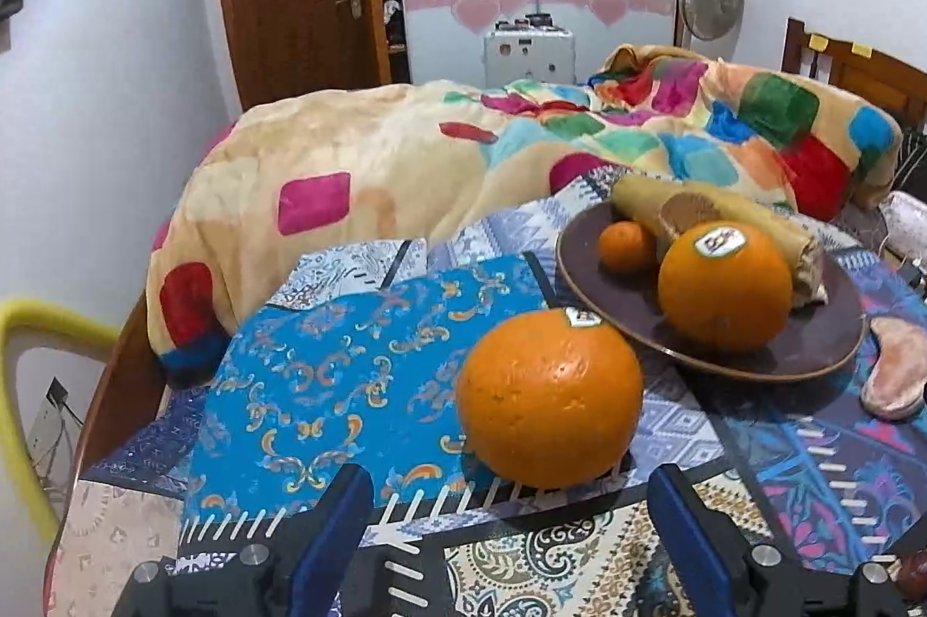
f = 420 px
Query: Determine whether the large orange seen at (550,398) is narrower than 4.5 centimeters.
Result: No.
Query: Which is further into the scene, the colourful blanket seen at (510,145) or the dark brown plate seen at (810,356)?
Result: The colourful blanket.
